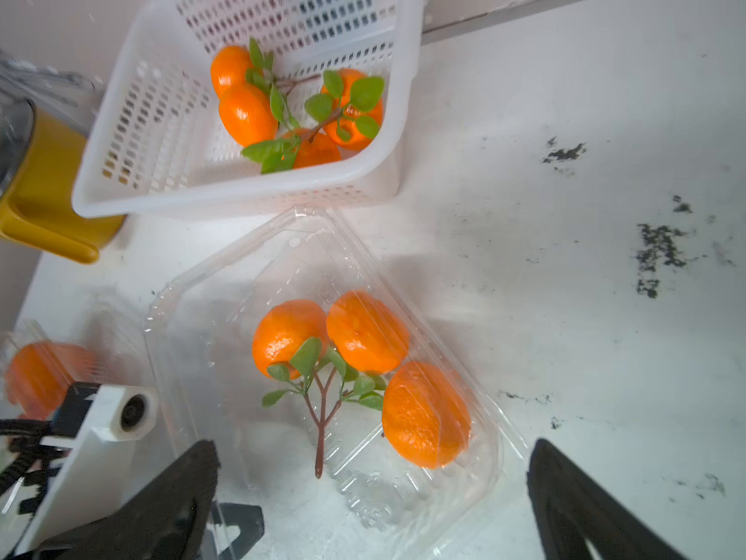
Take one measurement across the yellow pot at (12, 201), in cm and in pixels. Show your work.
Physical span ≈ 14.9 cm
Opposite edges: (19, 242), (78, 133)
Span in the image = √((78 − 19)² + (242 − 133)²) = 124 px
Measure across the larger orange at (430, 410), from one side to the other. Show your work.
Physical span ≈ 5.1 cm
Opposite edges: (389, 441), (456, 392)
Span in the image = √((456 − 389)² + (441 − 392)²) = 83 px
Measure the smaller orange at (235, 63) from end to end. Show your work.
Physical span ≈ 4.8 cm
Opposite edges: (212, 78), (249, 55)
Span in the image = √((249 − 212)² + (78 − 55)²) = 44 px
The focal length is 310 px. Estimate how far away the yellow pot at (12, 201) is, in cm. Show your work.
Distance from the camera = focal length × physical span / span in the image = 310 × 14.9 / 124 = 37.2 cm
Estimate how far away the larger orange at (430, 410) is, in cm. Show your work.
Distance from the camera = focal length × physical span / span in the image = 310 × 5.1 / 83 = 19.0 cm
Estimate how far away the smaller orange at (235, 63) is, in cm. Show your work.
Distance from the camera = focal length × physical span / span in the image = 310 × 4.8 / 44 = 33.8 cm
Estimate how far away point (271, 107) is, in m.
0.325
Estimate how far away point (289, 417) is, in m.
0.275
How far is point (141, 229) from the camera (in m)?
0.435
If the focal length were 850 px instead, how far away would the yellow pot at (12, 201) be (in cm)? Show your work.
Distance from the camera = focal length × physical span / span in the image = 850 × 14.9 / 124 = 102.1 cm
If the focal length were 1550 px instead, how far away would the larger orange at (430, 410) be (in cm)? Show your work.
Distance from the camera = focal length × physical span / span in the image = 1550 × 5.1 / 83 = 95.2 cm
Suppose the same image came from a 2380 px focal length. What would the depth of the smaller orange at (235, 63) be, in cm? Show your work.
Distance from the camera = focal length × physical span / span in the image = 2380 × 4.8 / 44 = 259.6 cm
